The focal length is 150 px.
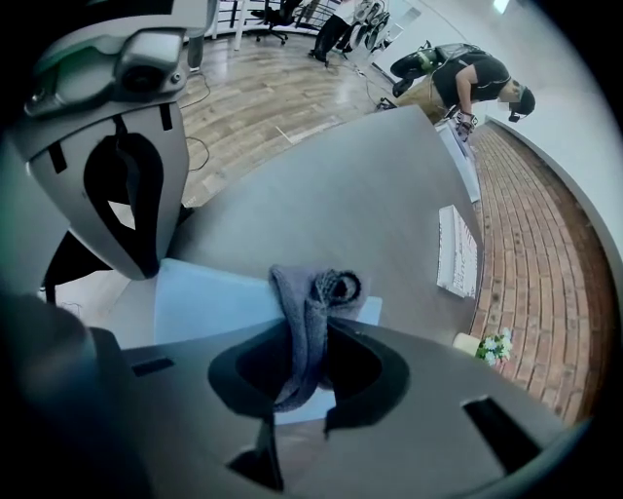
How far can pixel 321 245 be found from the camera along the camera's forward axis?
14.4cm

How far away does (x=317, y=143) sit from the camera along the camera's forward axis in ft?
0.514

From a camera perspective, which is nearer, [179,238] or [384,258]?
[179,238]

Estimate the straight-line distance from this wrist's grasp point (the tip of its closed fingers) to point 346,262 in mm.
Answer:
73

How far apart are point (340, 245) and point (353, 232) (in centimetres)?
2.4

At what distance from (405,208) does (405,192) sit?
0.031 metres

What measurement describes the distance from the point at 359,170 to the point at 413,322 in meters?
0.246

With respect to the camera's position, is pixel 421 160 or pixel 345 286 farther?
pixel 421 160

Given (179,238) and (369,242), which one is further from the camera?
(369,242)

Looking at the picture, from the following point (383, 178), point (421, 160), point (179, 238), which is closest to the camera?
point (179, 238)

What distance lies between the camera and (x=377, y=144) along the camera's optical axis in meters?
0.203

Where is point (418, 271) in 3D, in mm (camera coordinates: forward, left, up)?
(206, -174, -41)

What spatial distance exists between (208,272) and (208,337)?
5.9 cm

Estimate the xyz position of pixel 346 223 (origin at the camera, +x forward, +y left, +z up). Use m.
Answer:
(0.158, -0.039, 0.025)

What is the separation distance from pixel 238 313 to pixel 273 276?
4.3 cm

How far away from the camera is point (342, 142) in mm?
172

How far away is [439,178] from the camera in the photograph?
0.300m

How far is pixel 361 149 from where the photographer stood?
0.608ft

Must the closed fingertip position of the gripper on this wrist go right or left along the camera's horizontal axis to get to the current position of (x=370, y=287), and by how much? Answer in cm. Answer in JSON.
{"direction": "right", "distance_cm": 7.7}

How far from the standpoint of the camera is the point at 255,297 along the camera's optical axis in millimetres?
109

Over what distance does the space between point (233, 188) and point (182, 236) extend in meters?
0.059

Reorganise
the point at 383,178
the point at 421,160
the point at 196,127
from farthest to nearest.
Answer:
the point at 196,127
the point at 421,160
the point at 383,178

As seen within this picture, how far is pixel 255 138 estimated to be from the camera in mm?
875

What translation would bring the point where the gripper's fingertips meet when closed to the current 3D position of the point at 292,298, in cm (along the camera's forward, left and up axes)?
(-1.2, 0.5, 1.8)

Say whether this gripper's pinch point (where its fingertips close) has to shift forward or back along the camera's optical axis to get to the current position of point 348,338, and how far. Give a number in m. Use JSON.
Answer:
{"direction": "back", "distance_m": 0.033}

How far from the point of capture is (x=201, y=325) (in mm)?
90

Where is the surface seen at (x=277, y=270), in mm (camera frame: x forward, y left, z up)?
(102, 23, -17)
